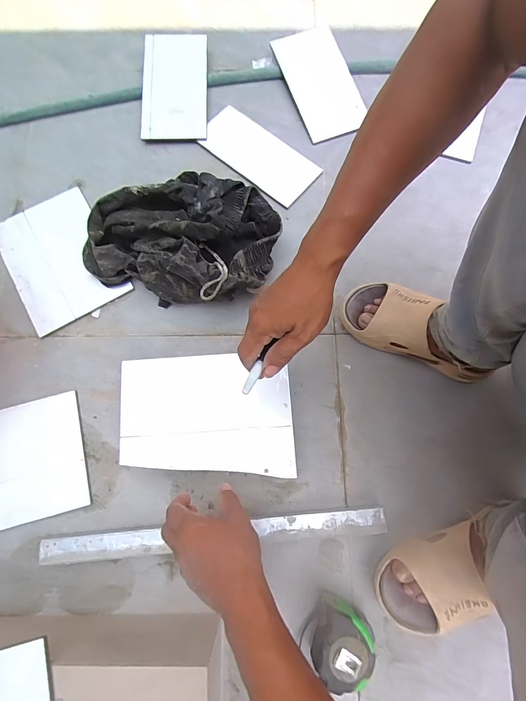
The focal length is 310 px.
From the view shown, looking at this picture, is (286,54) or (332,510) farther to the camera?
(286,54)

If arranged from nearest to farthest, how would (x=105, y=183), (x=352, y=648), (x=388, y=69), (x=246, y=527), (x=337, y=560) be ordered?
1. (x=246, y=527)
2. (x=352, y=648)
3. (x=337, y=560)
4. (x=105, y=183)
5. (x=388, y=69)

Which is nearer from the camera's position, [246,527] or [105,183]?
[246,527]

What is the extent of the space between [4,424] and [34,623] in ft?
0.932

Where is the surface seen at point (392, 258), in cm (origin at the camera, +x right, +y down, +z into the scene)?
(24.1, -17.1, 58.6)

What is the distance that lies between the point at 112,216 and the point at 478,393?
0.662 meters

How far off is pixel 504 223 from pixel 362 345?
301mm

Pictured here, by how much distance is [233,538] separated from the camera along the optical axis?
1.004 ft

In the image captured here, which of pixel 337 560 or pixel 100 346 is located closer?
pixel 337 560

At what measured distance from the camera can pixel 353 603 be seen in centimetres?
45.2

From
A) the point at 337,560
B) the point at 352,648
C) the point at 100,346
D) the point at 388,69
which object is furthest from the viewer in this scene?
the point at 388,69

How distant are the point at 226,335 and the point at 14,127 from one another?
0.602 m

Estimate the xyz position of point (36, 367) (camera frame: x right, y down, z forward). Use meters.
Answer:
(-0.380, 0.028, 0.528)

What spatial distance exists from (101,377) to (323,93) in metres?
0.690

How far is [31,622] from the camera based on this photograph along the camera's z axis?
17.01 inches

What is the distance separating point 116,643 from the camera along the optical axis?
38.8cm

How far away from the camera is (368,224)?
287mm

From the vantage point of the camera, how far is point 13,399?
512 mm

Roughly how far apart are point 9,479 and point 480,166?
1.008m

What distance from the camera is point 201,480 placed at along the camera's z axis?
0.498 metres

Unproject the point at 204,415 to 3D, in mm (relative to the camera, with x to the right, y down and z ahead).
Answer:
(-86, 95, 462)

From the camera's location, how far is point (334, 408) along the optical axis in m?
0.518

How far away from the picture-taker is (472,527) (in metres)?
0.425
